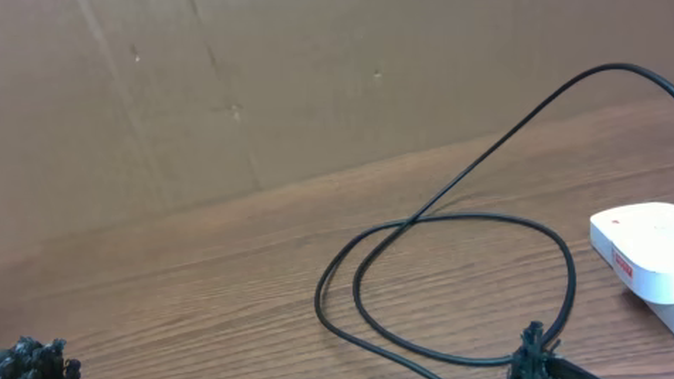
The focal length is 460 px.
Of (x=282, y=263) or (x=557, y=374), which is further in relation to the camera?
(x=282, y=263)

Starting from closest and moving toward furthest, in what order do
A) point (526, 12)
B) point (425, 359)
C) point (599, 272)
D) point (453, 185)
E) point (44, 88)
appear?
point (425, 359) → point (599, 272) → point (453, 185) → point (526, 12) → point (44, 88)

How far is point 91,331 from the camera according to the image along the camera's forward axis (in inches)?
17.54

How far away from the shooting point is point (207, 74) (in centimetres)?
58.8

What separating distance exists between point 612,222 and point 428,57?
0.302 m

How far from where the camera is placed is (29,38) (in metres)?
0.569

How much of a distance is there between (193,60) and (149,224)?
0.815ft

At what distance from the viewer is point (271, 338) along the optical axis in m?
0.373

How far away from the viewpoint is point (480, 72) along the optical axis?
0.583 metres

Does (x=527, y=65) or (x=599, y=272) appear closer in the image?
(x=599, y=272)

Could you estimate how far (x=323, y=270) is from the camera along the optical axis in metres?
0.441

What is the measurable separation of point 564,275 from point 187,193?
0.495 meters

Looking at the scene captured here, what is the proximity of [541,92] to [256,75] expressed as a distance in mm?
354

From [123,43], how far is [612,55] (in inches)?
23.55

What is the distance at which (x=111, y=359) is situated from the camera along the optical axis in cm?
39.9

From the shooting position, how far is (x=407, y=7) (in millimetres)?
553

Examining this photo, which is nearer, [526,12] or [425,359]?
[425,359]

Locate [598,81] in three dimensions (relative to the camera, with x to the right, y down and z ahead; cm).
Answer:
(31.1, -13.0, 58.5)

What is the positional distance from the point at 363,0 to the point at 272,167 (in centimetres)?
24.5

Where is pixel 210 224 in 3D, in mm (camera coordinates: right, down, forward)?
(-169, 46, 597)

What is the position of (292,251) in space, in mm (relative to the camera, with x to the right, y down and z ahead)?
(-49, 65, 486)

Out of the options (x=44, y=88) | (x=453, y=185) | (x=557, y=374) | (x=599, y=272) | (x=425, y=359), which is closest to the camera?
(x=557, y=374)

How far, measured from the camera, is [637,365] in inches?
11.02
